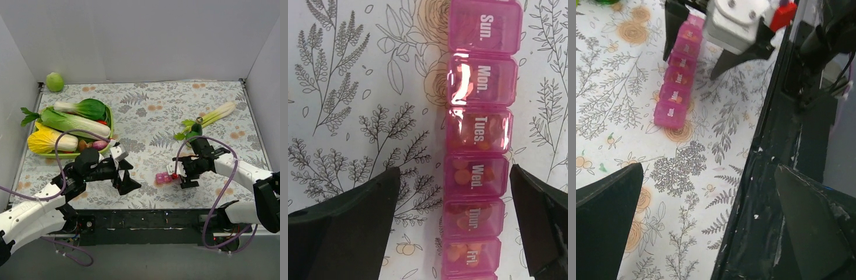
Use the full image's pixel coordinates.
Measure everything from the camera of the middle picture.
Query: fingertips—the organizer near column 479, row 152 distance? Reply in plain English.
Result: Measured at the fingertips, my distance to the organizer near column 479, row 152 is 24 mm.
